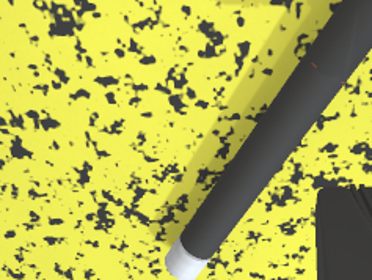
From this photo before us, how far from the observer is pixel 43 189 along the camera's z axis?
0.452ft

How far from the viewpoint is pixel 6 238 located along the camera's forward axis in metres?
0.15

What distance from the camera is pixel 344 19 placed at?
9.7cm

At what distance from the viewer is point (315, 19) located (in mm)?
108
